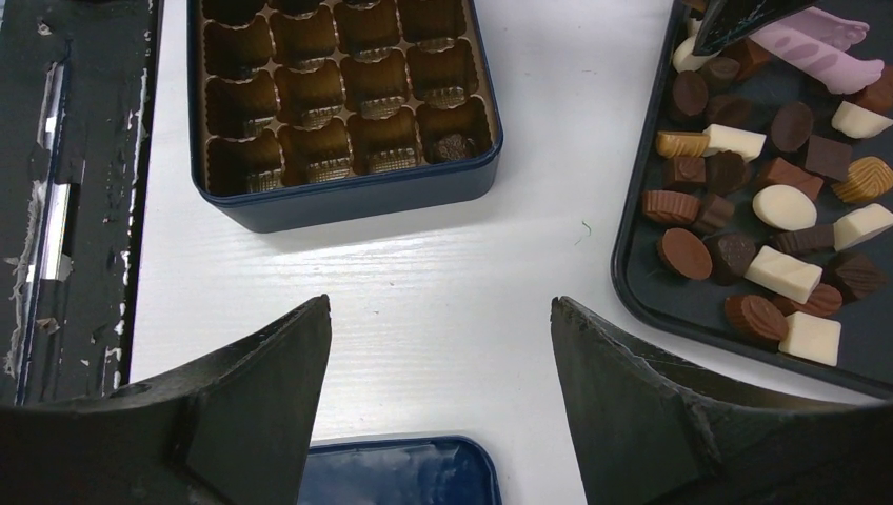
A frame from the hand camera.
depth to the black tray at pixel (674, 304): 29.5 cm
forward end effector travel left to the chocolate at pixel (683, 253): 10.0 cm
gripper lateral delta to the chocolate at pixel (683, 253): 15.3 cm to the right
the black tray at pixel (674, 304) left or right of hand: Right
